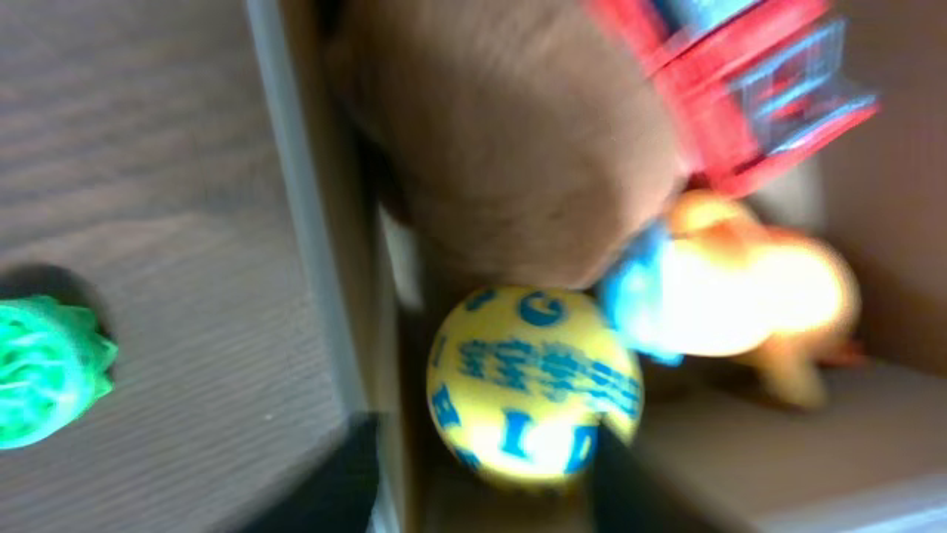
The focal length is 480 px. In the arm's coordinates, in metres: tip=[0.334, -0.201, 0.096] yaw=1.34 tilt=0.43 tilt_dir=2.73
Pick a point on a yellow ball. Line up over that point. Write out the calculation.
Yellow ball: pixel (534, 375)
Where the gripper would land: (464, 393)
Offset right in the picture ≈ 0.018 m
Offset up in the picture ≈ 0.005 m
Picture right, in the arm's axes = (cos(yaw), sin(yaw)) = (cos(1.34), sin(1.34)) = (0.229, 0.973)
Picture up, in the arm's axes = (-sin(yaw), cos(yaw)) = (-0.973, 0.229)
Move = offset right * picture right + offset up * picture up = 0.018 * (0.229, 0.973) + 0.005 * (-0.973, 0.229) = (-0.001, 0.019) m
Goal = tip + move = (0.334, -0.201) + (-0.001, 0.019) = (0.333, -0.182) m
Length of the move = sqrt((-0.001)^2 + 0.019^2) = 0.019 m
Lined up before moving (within 0.02 m)? 0.019 < 0.02, so yes
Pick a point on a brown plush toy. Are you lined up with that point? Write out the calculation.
Brown plush toy: pixel (494, 91)
Where the gripper would land: (464, 393)
Offset right in the picture ≈ 0.006 m
Offset up in the picture ≈ 0.072 m
Picture right, in the arm's axes = (cos(yaw), sin(yaw)) = (cos(1.34), sin(1.34)) = (0.229, 0.973)
Picture up, in the arm's axes = (-sin(yaw), cos(yaw)) = (-0.973, 0.229)
Move = offset right * picture right + offset up * picture up = 0.006 * (0.229, 0.973) + 0.072 * (-0.973, 0.229) = (-0.069, 0.022) m
Goal = tip + move = (0.334, -0.201) + (-0.069, 0.022) = (0.265, -0.179) m
Length of the move = sqrt((-0.069)^2 + 0.022^2) = 0.072 m
Lined up (within 0.02 m)? 0.072 >= 0.02, so no
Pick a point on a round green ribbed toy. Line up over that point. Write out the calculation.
Round green ribbed toy: pixel (56, 356)
Where the gripper would land: (464, 393)
Offset right in the picture ≈ -0.137 m
Offset up in the picture ≈ -0.001 m
Picture right, in the arm's axes = (cos(yaw), sin(yaw)) = (cos(1.34), sin(1.34)) = (0.229, 0.973)
Picture up, in the arm's axes = (-sin(yaw), cos(yaw)) = (-0.973, 0.229)
Move = offset right * picture right + offset up * picture up = -0.137 * (0.229, 0.973) + (-0.001) * (-0.973, 0.229) = (-0.030, -0.134) m
Goal = tip + move = (0.334, -0.201) + (-0.030, -0.134) = (0.304, -0.335) m
Length of the move = sqrt((-0.030)^2 + (-0.134)^2) = 0.137 m
Lined up before moving (within 0.02 m)? 0.137 >= 0.02, so no
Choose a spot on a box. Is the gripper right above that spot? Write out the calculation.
Box: pixel (839, 468)
Where the gripper would land: (464, 393)
Offset right in the picture ≈ 0.099 m
Offset up in the picture ≈ -0.020 m
Picture right, in the arm's axes = (cos(yaw), sin(yaw)) = (cos(1.34), sin(1.34)) = (0.229, 0.973)
Picture up, in the arm's axes = (-sin(yaw), cos(yaw)) = (-0.973, 0.229)
Move = offset right * picture right + offset up * picture up = 0.099 * (0.229, 0.973) + (-0.020) * (-0.973, 0.229) = (0.042, 0.092) m
Goal = tip + move = (0.334, -0.201) + (0.042, 0.092) = (0.376, -0.109) m
Length of the move = sqrt(0.042^2 + 0.092^2) = 0.101 m
Lined up (within 0.02 m)? 0.101 >= 0.02, so no
